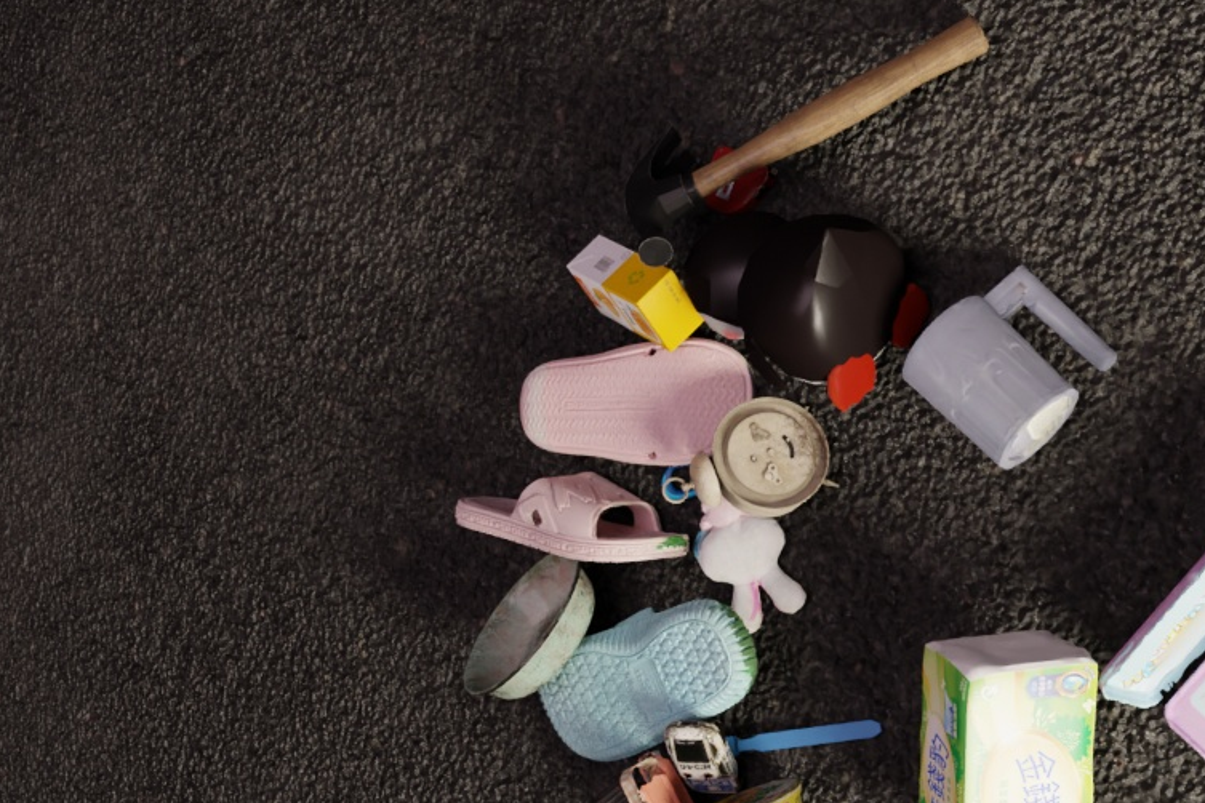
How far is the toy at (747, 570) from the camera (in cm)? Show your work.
Edges: (703, 504), (761, 626)
True size across the view: about 11.2 cm
Size in the image = sqrt((761 - 703)^2 + (626 - 504)^2) = 135 px
Focal length: about 1470 px
Distance = focal length * true size / size in the image = 1470 * 11.2 / 135 = 122.0 cm
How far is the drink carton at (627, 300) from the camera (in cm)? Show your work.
Edges: (575, 256), (696, 330)
True size across the view: about 11.9 cm
Size in the image = sqrt((696 - 575)^2 + (330 - 256)^2) = 142 px
Distance = focal length * true size / size in the image = 1470 * 11.9 / 142 = 123.2 cm
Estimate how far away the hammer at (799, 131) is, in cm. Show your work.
Edges: (629, 214), (972, 19)
True size across the view: about 31.0 cm
Size in the image = sqrt((972 - 629)^2 + (214 - 19)^2) = 395 px
Distance = focal length * true size / size in the image = 1470 * 31.0 / 395 = 115.4 cm
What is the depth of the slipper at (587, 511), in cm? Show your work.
Edges: (458, 500), (689, 550)
True size across the view: about 20.6 cm
Size in the image = sqrt((689 - 458)^2 + (550 - 500)^2) = 236 px
Distance = focal length * true size / size in the image = 1470 * 20.6 / 236 = 128.3 cm
